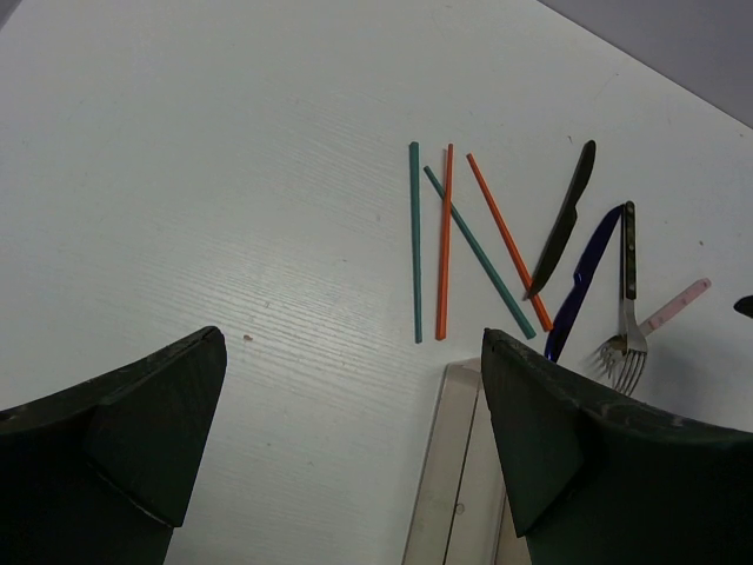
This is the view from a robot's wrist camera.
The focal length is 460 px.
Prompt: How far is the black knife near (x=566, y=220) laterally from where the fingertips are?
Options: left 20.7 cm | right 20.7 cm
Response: right 20.7 cm

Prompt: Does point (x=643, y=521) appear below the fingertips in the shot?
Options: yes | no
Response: yes

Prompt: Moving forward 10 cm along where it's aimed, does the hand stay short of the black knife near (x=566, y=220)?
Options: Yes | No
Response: Yes

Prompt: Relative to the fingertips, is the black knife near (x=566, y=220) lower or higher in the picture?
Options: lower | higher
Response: higher

